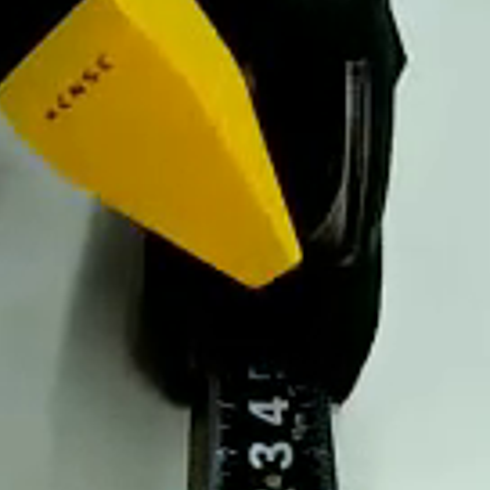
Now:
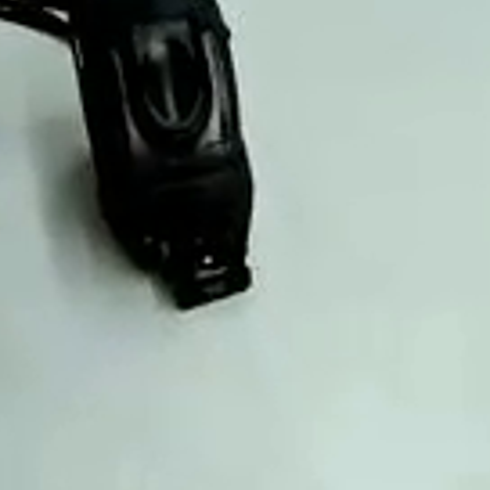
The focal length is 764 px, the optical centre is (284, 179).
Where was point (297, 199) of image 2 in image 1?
[416, 317]
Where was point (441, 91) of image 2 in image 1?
out of view
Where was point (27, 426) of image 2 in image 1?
out of view
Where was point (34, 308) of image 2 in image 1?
out of view
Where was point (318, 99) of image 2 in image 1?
out of view
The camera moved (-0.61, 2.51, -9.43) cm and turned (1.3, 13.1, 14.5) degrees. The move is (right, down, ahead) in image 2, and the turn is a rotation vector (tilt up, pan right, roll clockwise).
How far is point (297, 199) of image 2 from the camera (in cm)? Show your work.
In image 1: (416, 317)
Lens distortion: small
Corrected for the turn = (416, 317) rotated by (-1.3, -13.1, -14.5) degrees = (274, 317)
Shift in y = 317 - 199 = 118 px
Pixels from centre = 317 - 179 = 138 px
Depth = (focal length · move down - pixels from centre · move ahead) / shift = (764 · 2.51 - 138 · (-9.43)) / 118 = (1917.64 - (-1301.34)) / 118 = 3218.98 / 118 = 27.3 cm
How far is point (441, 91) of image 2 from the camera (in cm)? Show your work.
In image 1: out of view, so can't triangulate
Depth by eye ≈ 32.6 cm
